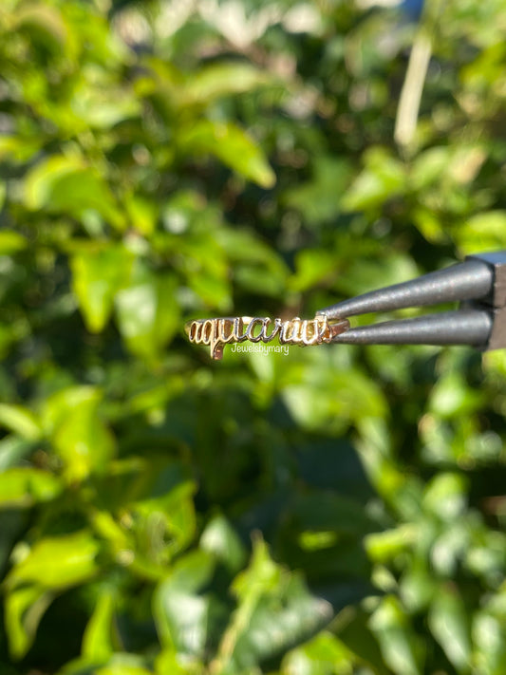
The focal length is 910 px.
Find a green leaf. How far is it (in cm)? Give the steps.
Position in the image: (185, 606)
Opposite edges: (178, 653), (192, 552)
Apparent span = sqrt((192 - 178)**2 + (653 - 552)**2) = 102 px
Real span ~ 4.3 cm
Distance from the camera = focal length * real span / apparent span = 910 * 4.3 / 102 = 38.4 cm
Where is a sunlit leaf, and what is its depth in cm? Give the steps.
Position in the image: (148, 311)
Opposite edges: (144, 356), (150, 271)
Apparent span = sqrt((150 - 144)**2 + (356 - 271)**2) = 85 px
Real span ~ 4.2 cm
Distance from the camera = focal length * real span / apparent span = 910 * 4.2 / 85 = 45.0 cm
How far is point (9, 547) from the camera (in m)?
0.434
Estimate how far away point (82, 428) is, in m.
0.415
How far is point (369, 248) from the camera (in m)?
0.508
